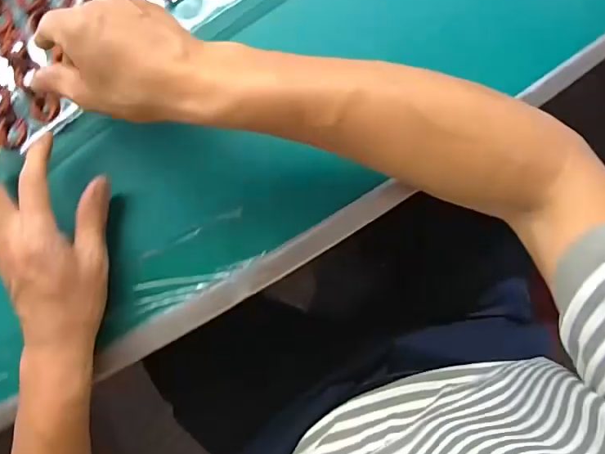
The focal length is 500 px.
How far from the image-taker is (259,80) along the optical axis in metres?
0.266

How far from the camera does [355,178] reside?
1.230 feet

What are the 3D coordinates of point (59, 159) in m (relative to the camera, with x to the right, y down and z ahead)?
(-0.179, -0.046, 0.336)

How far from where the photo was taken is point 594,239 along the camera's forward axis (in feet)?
0.768

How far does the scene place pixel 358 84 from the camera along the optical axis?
0.270m

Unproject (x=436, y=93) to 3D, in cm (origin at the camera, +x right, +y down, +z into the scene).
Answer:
(7.6, -7.4, 27.0)

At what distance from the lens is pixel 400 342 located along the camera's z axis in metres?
0.512

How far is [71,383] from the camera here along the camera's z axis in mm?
297

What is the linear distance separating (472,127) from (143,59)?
0.613 feet

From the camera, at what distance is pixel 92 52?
25.2cm

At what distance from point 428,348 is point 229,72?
1.193ft

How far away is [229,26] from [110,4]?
0.391 feet

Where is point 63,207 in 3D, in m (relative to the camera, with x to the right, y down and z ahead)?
(-0.170, -0.010, 0.330)

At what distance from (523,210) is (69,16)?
295 mm

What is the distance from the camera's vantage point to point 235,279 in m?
0.356

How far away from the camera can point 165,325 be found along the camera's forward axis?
0.356 meters
